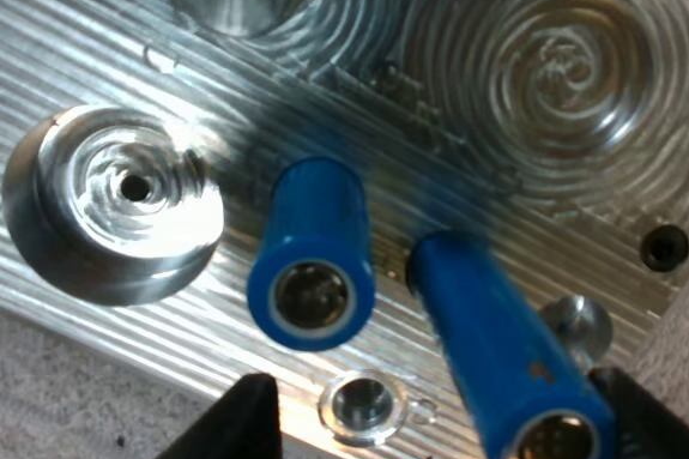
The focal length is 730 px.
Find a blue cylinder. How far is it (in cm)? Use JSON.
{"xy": [544, 424], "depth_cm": 9.5}
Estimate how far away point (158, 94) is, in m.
0.134
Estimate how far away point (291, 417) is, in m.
0.158
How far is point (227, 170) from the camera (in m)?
0.140
